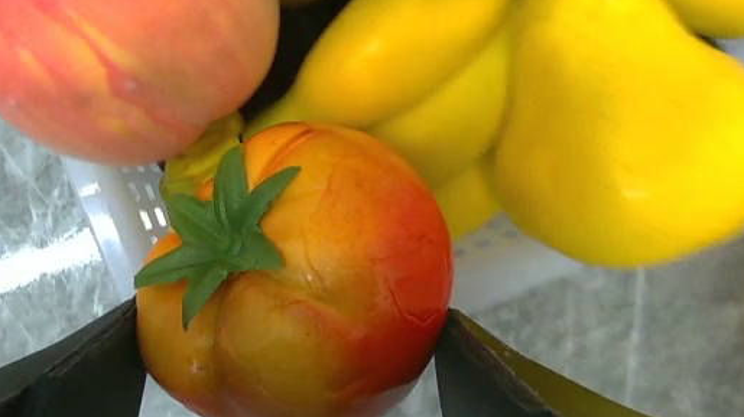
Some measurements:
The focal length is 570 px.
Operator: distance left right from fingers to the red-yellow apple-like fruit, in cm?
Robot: Right by 0.4 cm
